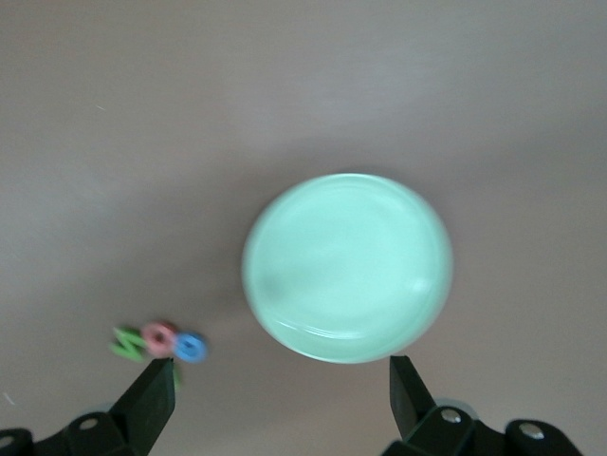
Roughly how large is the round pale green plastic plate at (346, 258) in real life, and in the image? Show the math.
Real size ≈ 20.3 cm
Edge pixels: (243, 268), (450, 268)
Size in pixels = 450 − 243 = 207 px
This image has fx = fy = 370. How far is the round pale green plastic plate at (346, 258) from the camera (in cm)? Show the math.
Distance = focal length × real size ÷ size in pixels = 370 × 20.3 ÷ 207 = 36.3 cm
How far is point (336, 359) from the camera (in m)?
0.385
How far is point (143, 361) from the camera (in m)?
0.411
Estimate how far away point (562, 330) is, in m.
0.404
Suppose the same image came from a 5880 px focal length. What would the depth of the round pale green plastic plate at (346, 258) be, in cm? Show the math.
Distance = focal length × real size ÷ size in pixels = 5880 × 20.3 ÷ 207 = 576.6 cm
